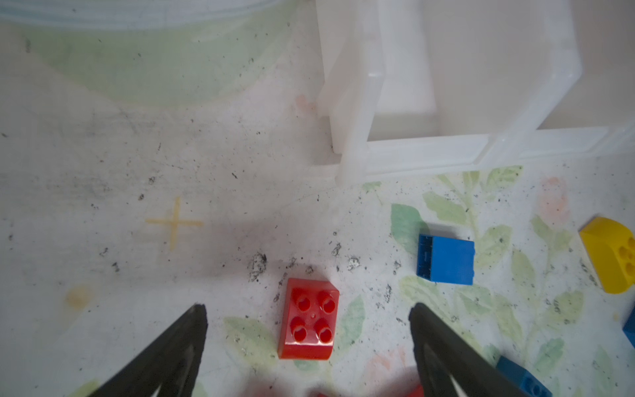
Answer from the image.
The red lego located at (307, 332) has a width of 32 millimeters.
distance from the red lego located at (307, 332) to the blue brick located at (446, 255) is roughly 112 millimeters
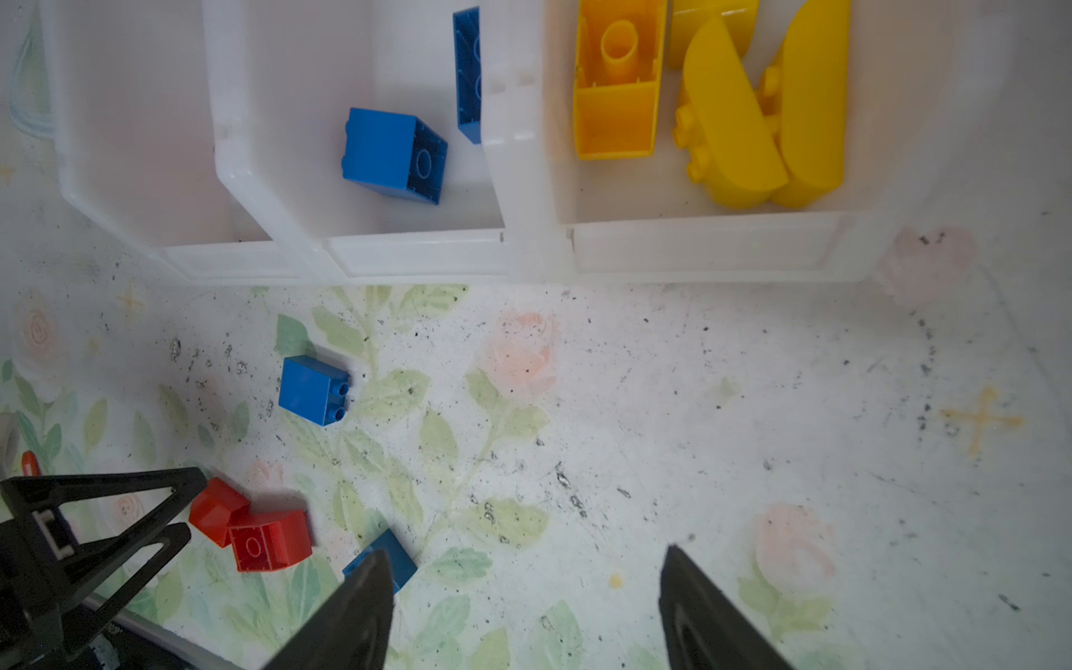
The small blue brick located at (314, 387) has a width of 44 millimeters.
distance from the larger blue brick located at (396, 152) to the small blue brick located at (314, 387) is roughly 147 millimeters
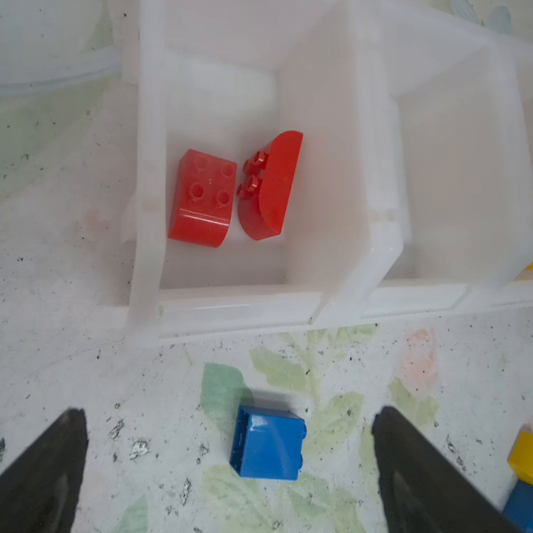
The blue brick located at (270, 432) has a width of 40 millimeters.
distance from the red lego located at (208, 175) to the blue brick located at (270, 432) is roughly 143 millimeters
